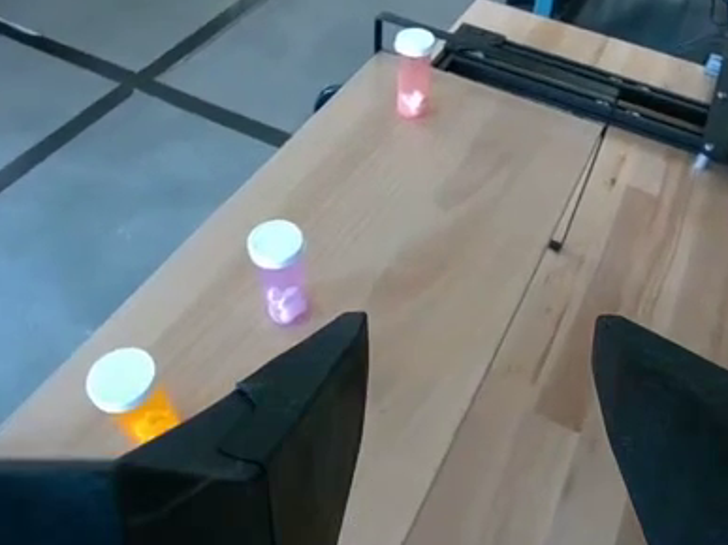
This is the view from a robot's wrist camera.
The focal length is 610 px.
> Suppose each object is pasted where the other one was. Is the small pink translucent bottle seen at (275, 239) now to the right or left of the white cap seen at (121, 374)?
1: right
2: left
2: left
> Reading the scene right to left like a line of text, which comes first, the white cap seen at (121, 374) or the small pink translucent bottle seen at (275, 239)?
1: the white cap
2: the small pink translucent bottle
2: the small pink translucent bottle
